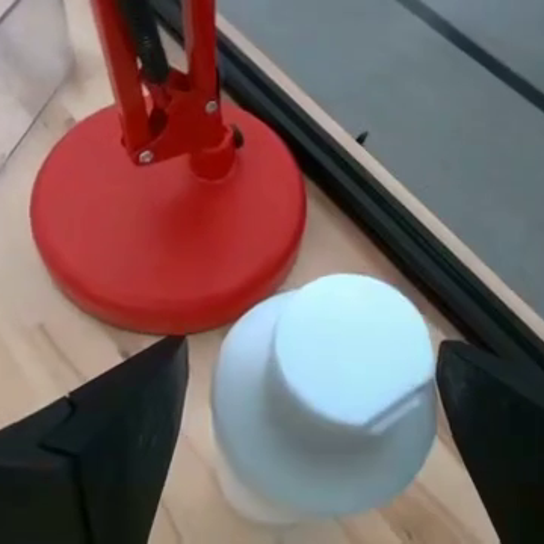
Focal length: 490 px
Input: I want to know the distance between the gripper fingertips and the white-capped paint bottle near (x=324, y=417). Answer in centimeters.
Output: ~1.8 cm
